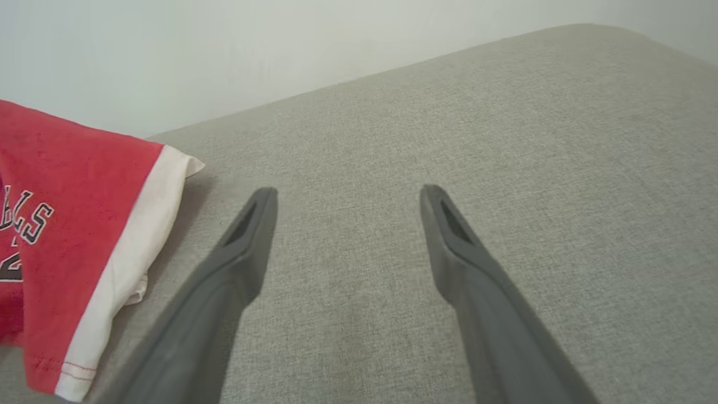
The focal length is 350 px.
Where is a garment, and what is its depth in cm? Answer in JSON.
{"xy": [38, 244], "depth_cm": 20.4}
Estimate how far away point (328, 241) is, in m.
0.223
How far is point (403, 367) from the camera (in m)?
0.160
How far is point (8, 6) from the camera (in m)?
0.496
